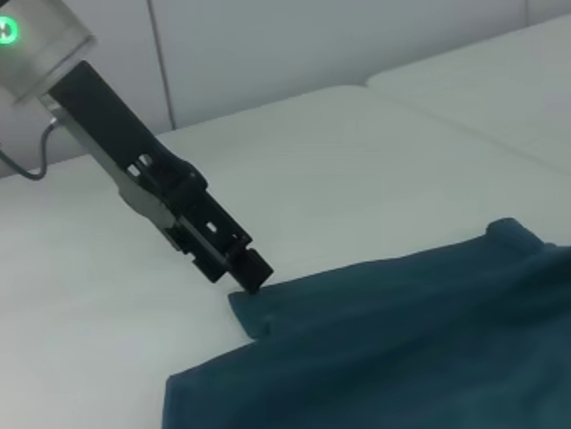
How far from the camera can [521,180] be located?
71.0 cm

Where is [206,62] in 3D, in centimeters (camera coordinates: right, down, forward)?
(-7.1, -13.7, 91.5)

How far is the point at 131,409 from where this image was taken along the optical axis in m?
0.53

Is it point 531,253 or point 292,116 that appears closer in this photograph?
point 531,253

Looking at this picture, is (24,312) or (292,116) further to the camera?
(292,116)

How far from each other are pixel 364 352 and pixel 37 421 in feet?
0.57

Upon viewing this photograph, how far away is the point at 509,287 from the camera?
0.57 metres

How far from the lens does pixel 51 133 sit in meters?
0.87

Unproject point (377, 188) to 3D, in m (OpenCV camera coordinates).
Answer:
(0.067, -0.019, 0.733)

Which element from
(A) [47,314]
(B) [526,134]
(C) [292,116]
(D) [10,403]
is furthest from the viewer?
(C) [292,116]

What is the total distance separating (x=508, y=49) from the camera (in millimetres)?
982

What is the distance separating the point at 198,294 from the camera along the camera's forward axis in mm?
629

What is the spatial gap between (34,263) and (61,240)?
3.5 centimetres

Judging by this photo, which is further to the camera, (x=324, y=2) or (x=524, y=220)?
(x=324, y=2)

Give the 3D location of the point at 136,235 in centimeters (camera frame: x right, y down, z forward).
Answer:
(-10.5, 1.5, 71.8)

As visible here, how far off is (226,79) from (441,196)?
300mm

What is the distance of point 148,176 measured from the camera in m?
0.52

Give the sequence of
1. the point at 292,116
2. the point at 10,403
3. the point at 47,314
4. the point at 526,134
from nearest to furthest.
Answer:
the point at 10,403 < the point at 47,314 < the point at 526,134 < the point at 292,116

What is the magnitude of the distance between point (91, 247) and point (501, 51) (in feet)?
1.56

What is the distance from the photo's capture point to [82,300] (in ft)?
2.11

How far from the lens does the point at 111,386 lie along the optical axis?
1.799 ft

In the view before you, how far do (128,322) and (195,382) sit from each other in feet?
0.31

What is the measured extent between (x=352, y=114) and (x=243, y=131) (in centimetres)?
9.6
